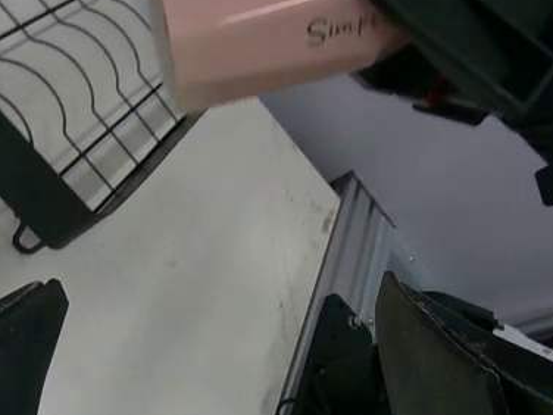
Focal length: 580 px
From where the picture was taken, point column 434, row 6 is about 20.8 centimetres away.
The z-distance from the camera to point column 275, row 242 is 54.6 centimetres.
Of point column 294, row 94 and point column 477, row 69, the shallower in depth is point column 477, row 69.
